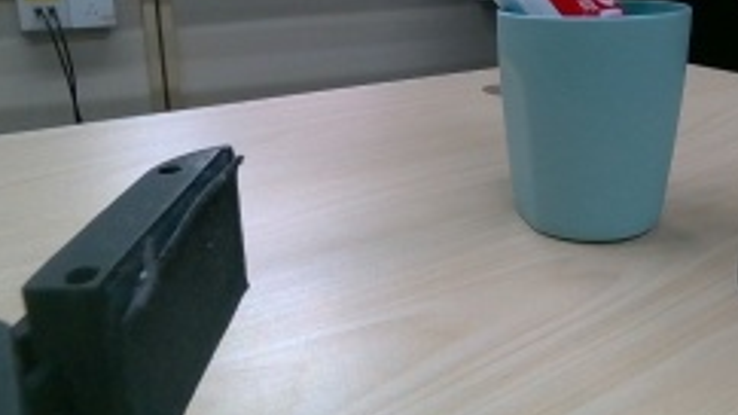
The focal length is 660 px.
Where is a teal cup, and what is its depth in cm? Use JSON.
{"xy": [590, 71], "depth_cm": 26.7}
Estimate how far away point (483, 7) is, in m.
1.931
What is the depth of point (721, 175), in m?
0.392
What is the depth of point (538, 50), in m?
0.276
